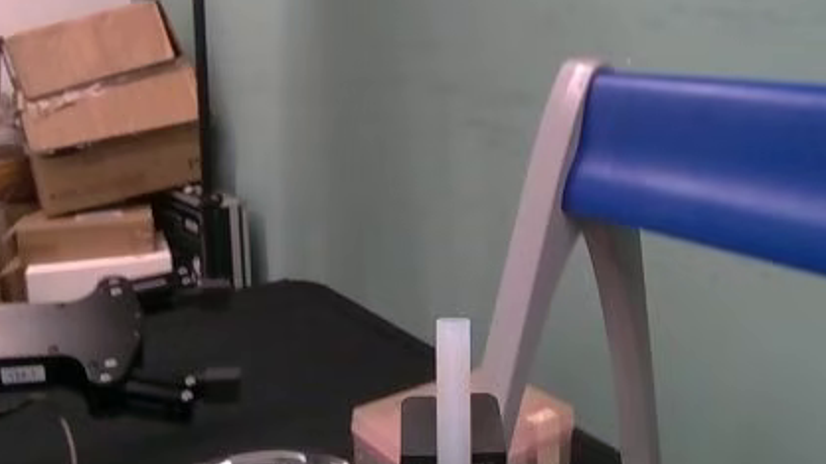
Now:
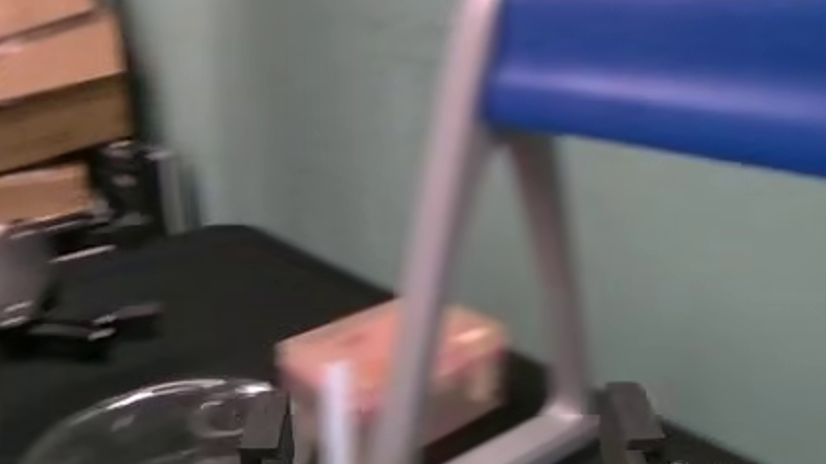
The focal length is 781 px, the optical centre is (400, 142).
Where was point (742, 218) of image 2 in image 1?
[817, 304]
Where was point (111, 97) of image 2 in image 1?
[183, 143]
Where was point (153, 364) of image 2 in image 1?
[225, 420]
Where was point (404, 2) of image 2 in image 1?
[476, 69]
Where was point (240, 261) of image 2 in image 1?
[308, 319]
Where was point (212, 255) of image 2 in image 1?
[281, 312]
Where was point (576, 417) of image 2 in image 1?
out of view
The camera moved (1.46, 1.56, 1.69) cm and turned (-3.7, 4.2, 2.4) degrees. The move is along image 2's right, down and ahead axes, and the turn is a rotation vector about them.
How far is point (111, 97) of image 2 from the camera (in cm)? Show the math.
Match in image 1: (183, 143)
Lens distortion: small
Corrected for the turn = (183, 143) rotated by (3.7, -4.2, -2.4) degrees = (119, 102)
Shift in x = 119 - 111 = 8 px, too small to triangulate
Estimated depth ≈ 176.7 cm
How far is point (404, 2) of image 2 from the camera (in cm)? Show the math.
Match in image 1: (476, 69)
Lens distortion: small
Corrected for the turn = (476, 69) rotated by (3.7, -4.2, -2.4) degrees = (415, 16)
Shift in y = 16 - 2 = 14 px
Pixels from centre = 16 - 142 = -126 px
Depth = (focal length * move down - pixels from centre * move ahead) / shift = (781 * 1.56 - (-126) * 1.69) / 14 = (1218.36 - (-212.94)) / 14 = 1431.3 / 14 = 102.2 cm
